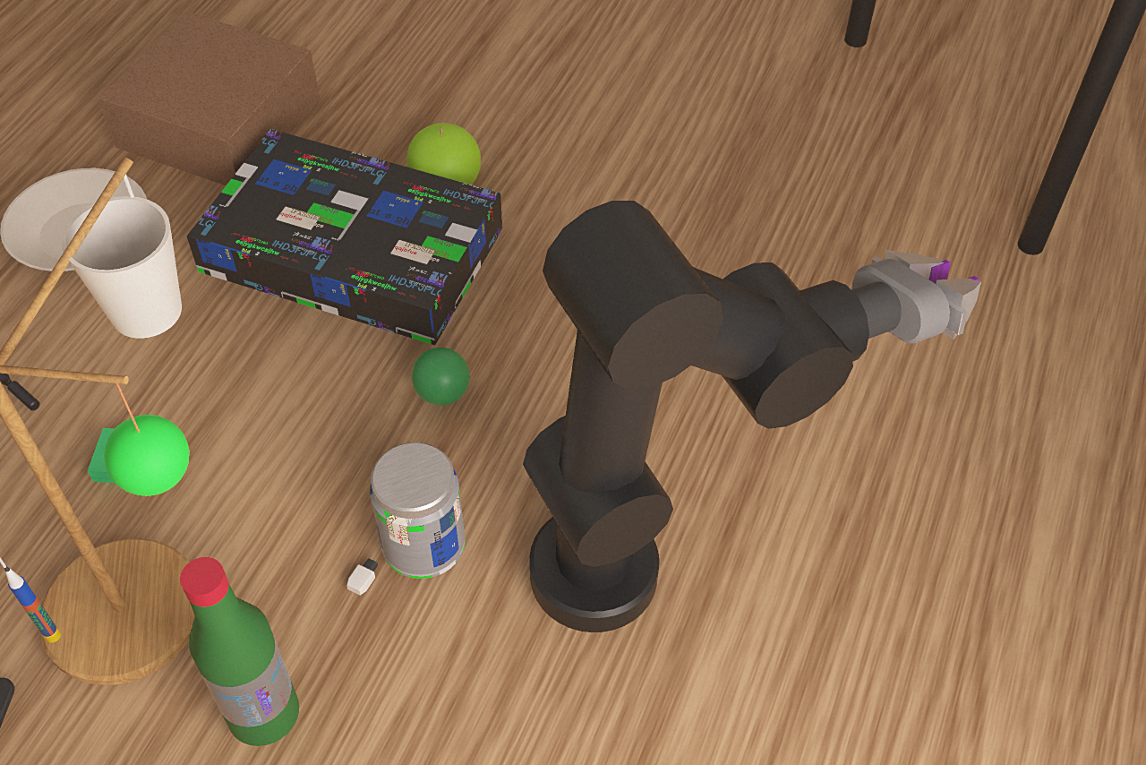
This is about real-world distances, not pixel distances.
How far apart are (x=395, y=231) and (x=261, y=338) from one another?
175 mm

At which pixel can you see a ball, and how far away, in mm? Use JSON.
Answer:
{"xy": [146, 455], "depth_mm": 881}

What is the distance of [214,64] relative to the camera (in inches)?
58.09

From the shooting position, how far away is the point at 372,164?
1.403 m

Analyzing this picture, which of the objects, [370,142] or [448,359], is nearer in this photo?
[448,359]

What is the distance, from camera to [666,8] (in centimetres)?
166.3

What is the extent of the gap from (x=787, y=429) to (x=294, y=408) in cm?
48.3

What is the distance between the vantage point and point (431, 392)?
1.240 m

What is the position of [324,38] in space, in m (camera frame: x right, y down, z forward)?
(-0.311, -0.429, 1.621)

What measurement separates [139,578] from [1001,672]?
0.753 meters

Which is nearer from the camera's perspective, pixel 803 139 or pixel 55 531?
pixel 55 531

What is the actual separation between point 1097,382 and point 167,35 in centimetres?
109.4

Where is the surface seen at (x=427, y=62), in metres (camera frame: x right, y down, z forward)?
(-0.179, -0.394, 1.595)

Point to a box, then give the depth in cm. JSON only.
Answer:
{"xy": [348, 235], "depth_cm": 133.8}

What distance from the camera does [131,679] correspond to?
3.584 feet

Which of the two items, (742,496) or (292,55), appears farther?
(292,55)

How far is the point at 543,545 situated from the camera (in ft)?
3.742

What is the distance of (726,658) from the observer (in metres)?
1.114

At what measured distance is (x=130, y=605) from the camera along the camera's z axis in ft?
3.694
